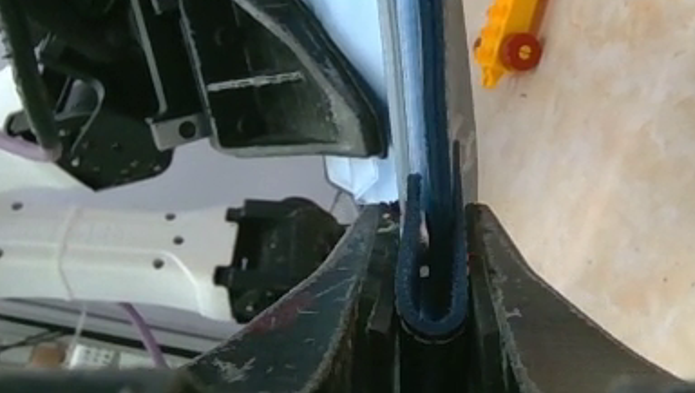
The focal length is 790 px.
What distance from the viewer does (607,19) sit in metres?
0.460

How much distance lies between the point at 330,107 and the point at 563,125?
0.975 feet

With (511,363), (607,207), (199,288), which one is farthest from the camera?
(199,288)

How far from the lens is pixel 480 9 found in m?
0.654

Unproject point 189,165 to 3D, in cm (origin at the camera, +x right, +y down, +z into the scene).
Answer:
(-16.2, -3.4, 85.2)

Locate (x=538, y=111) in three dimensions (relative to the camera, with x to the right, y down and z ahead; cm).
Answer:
(13.0, -5.7, 51.6)

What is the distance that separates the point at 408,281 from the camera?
0.118m

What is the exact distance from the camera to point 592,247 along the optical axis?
0.421m

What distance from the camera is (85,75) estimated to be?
0.358 m

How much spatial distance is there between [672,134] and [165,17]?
251 mm

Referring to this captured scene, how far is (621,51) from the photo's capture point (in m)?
0.437

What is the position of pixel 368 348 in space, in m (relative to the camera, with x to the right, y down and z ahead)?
(0.003, 0.017, 0.092)

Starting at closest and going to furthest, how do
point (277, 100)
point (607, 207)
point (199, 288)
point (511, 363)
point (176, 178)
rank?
point (511, 363) < point (277, 100) < point (607, 207) < point (199, 288) < point (176, 178)

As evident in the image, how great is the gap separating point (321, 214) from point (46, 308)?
0.433m

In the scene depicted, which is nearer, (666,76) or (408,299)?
(408,299)

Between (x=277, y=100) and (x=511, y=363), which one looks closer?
(x=511, y=363)

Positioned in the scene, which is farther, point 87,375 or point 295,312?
point 295,312

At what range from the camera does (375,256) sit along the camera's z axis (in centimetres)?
11.5

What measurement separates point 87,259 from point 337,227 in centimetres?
16.3

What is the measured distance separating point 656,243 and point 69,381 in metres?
0.372

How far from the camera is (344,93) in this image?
8.30 inches

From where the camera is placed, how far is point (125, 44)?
352 mm

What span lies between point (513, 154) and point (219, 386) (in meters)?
0.484
